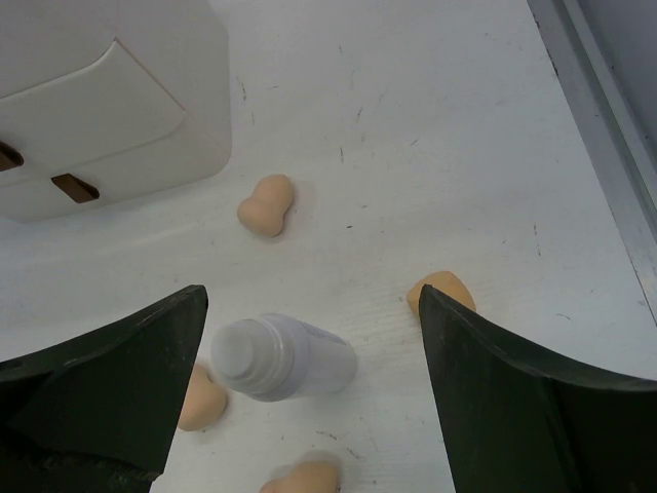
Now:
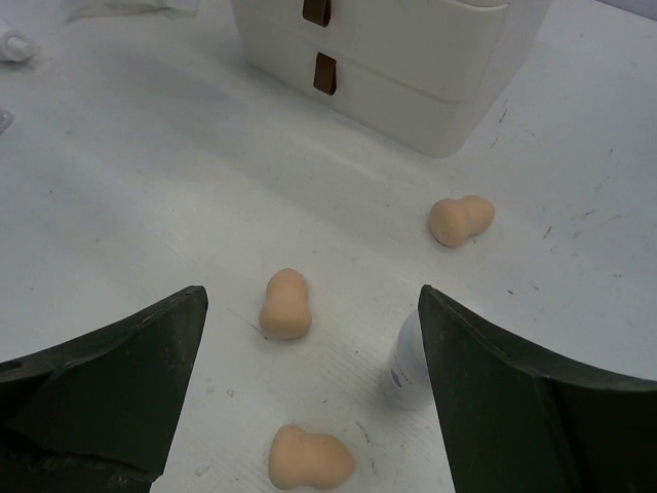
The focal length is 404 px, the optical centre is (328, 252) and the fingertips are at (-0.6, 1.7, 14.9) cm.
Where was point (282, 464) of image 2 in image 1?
out of view
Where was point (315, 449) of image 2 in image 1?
[292, 484]
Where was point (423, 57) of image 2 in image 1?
[114, 121]
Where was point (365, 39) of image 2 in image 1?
[64, 144]
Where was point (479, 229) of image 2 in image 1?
[289, 199]
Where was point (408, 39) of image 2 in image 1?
[88, 120]
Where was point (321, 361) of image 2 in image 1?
[258, 409]
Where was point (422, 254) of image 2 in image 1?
[265, 256]
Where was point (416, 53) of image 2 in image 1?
[107, 123]
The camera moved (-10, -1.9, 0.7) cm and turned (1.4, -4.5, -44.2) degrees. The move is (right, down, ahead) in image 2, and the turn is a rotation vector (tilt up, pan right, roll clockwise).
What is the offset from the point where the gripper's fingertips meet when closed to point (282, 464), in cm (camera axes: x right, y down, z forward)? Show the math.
In image 1: out of view, so can't triangulate
Estimated depth ≈ 25.0 cm
Right of the camera = (x − centre x) × depth / focal length = (282 − 328) × 25.0 / 404 = -2.8 cm
Down from the camera = (y − centre y) × depth / focal length = (464 − 252) × 25.0 / 404 = 13.1 cm
From the fingertips = (right, down, depth) − fingertips = (-2.8, 13.1, 25.0) − (-0.6, 1.7, 14.9) = (-2.2, 11.4, 10.1) cm
Between the fingers? no
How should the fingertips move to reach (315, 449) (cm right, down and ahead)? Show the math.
In image 1: (292, 484)
Lens distortion: small
With the camera's turn undone = (292, 484) rotated by (-1.4, 4.5, 44.2) degrees = (167, 413)
Parallax in x = 167 − 315 = -148 px
Pixels from centre = 167 − 328 = -161 px
Depth = (focal length × move right − pixels from centre × move ahead) / parallax = (404 × (-10) − (-161) × 0.7) / (-148) = (-4040 − (-112.7)) / (-148) = -3927.3 / (-148) = 26.5 cm
Right of the camera = (x − centre x) × depth / focal length = (315 − 328) × 26.5 / 404 = -0.9 cm
Down from the camera = (y − centre y) × depth / focal length = (449 − 252) × 26.5 / 404 = 12.9 cm
From the fingertips = (right, down, depth) − fingertips = (-0.9, 12.9, 26.5) − (-0.6, 1.7, 14.9) = (-0.3, 11.2, 11.6) cm
Between the fingers? no
